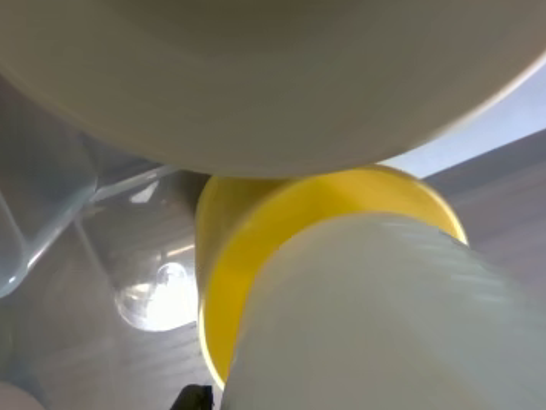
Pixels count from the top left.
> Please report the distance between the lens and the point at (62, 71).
4.1 in, roughly.
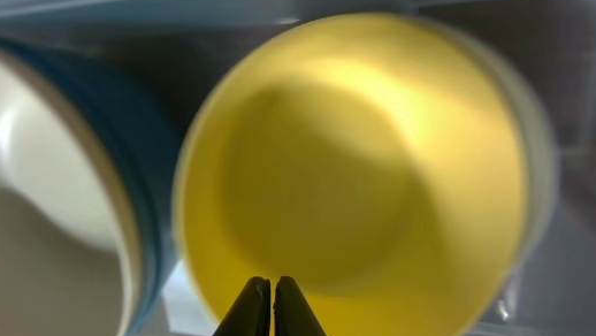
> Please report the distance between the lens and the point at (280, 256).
6.4 in, roughly.
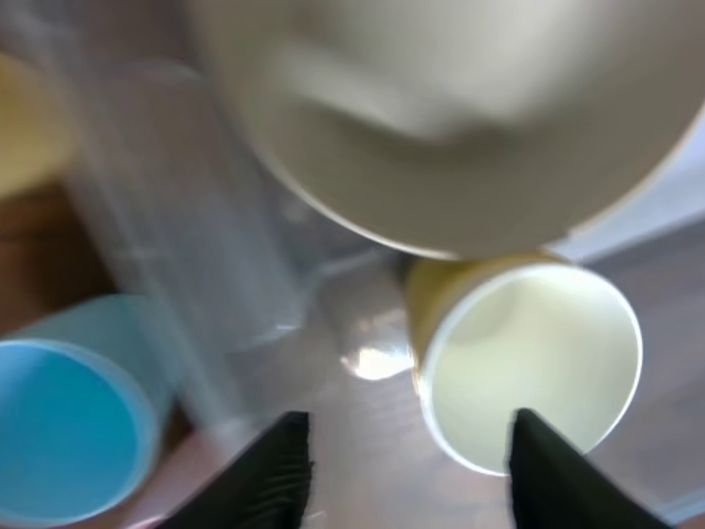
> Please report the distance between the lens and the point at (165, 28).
9.0 in, roughly.
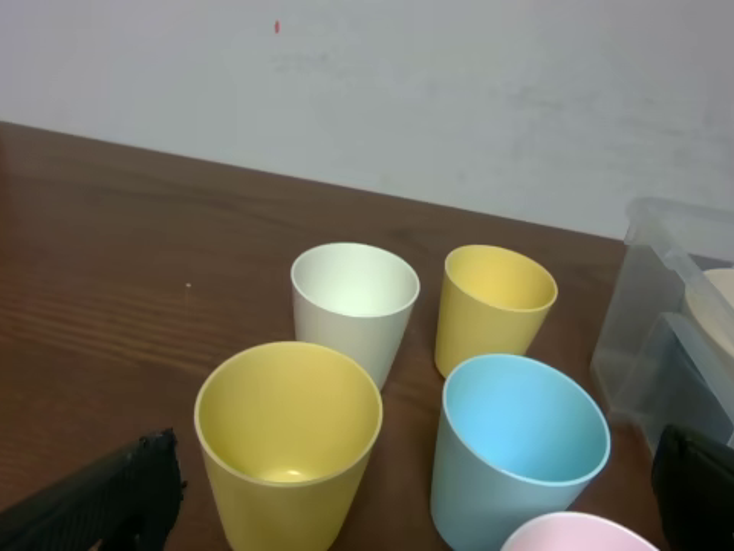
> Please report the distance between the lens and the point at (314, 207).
22.5 in, roughly.
